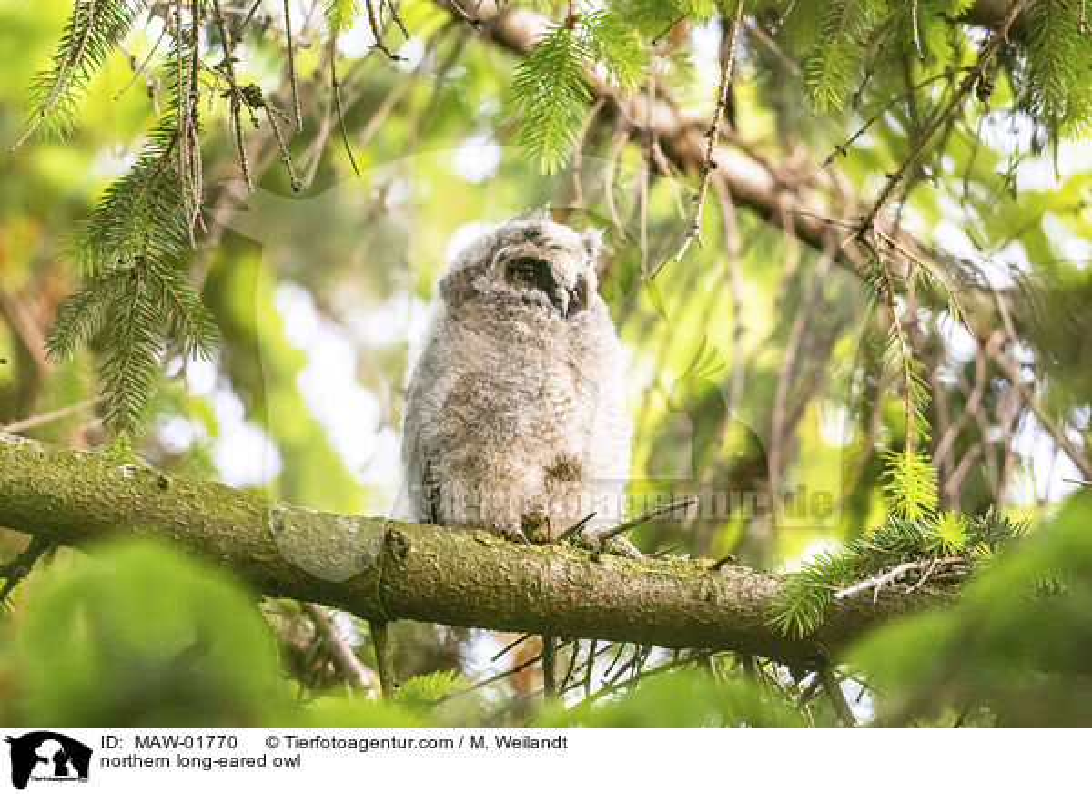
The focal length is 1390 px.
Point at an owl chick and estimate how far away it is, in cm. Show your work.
Pixel: (519, 390)
Edge pixels: (508, 536), (537, 215)
Span in pixels = sqrt((537 - 508)**2 + (536 - 215)**2) = 322 px
Physical span ~ 23.4 cm
Depth = focal length * physical span / span in pixels = 1390 * 23.4 / 322 = 101.0 cm
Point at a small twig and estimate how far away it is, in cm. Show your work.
Pixel: (339, 106)
Edge pixels: (330, 40), (357, 177)
Span in pixels = sqrt((357 - 330)**2 + (177 - 40)**2) = 140 px
Physical span ~ 9.1 cm
Depth = focal length * physical span / span in pixels = 1390 * 9.1 / 140 = 90.3 cm
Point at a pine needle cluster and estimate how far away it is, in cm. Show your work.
Pixel: (135, 279)
Edge pixels: (117, 436), (179, 42)
Span in pixels = sqrt((179 - 117)**2 + (436 - 42)**2) = 399 px
Physical span ~ 28.1 cm
Depth = focal length * physical span / span in pixels = 1390 * 28.1 / 399 = 97.9 cm
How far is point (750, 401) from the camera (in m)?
1.01
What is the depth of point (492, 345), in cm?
99.0
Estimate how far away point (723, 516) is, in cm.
103.8
